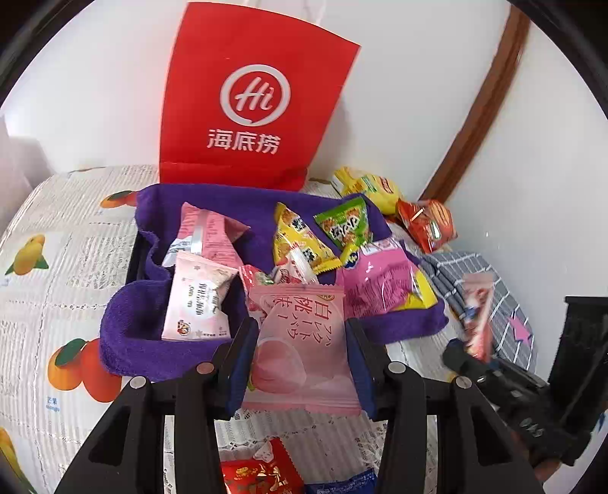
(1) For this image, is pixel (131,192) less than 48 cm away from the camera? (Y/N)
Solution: Y
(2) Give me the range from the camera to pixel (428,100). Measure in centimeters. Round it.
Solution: Approx. 39 cm
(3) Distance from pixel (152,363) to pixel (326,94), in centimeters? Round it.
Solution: Approx. 34 cm
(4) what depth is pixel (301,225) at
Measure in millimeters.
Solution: Approx. 230 mm
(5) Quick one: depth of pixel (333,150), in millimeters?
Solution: Approx. 446 mm
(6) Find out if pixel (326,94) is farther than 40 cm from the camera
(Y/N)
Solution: N
